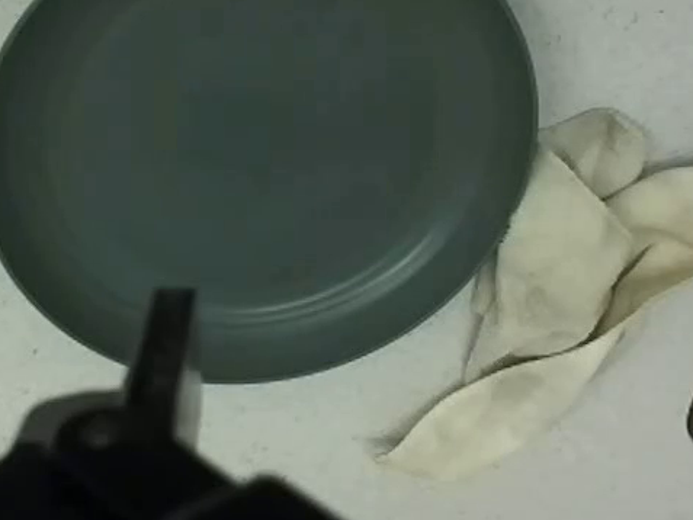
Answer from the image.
From where this photo was taken, how far away is the towel near <545, 273> in cm? Roughly is fine. Tell me briefly.
Answer: Close to 52 cm.
How far from the camera would you say the plate near <270, 114> is in cm? Roughly is fine. Tell me briefly.
Answer: 49 cm, roughly.
Given point <169, 132> and point <307, 507>, return the one closer to the camera. Answer in a sentence.
Answer: Point <307, 507> is closer to the camera.
Could you figure out which of point <426, 244> and point <57, 64> is farther away? Answer in a sentence.
Answer: That would be point <426, 244>.
Please tell me whether point <93, 90> or point <445, 404> is farther from the camera. Answer in a sentence.
Answer: Point <445, 404> is further away.
